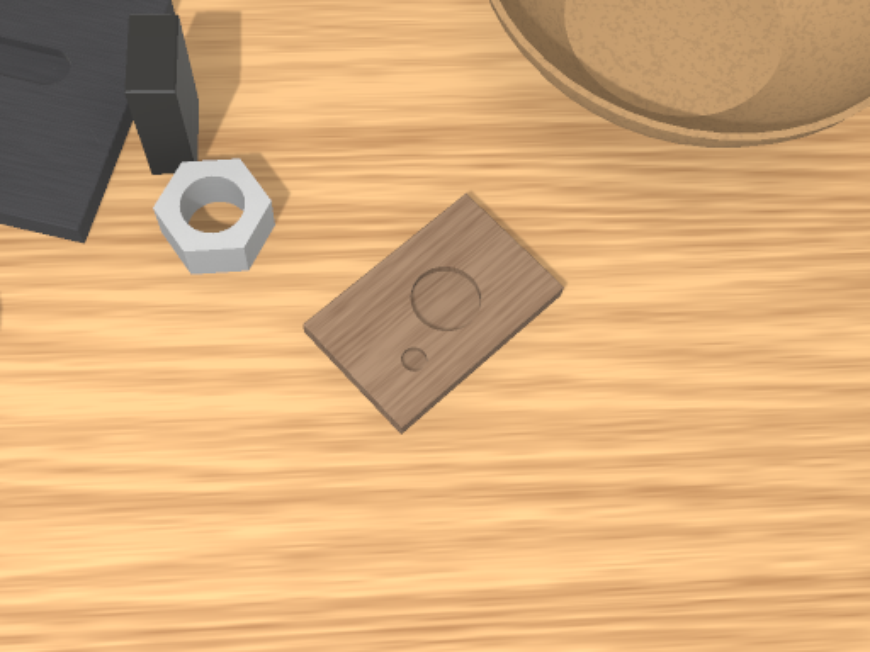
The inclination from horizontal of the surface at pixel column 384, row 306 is 0°.
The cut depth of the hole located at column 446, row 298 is 0.4 centimeters.
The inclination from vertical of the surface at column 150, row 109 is 0°.
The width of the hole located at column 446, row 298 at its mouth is 2.7 centimeters.
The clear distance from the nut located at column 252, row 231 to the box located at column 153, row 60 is 0.6 centimeters.
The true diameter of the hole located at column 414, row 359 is 1.0 centimeters.
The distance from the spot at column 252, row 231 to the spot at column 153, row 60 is 7.1 centimeters.
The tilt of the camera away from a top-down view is 23°.
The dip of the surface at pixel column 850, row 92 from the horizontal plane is 56°.
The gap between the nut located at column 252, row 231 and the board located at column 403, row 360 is 3.4 centimeters.
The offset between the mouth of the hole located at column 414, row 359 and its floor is 0.3 centimeters.
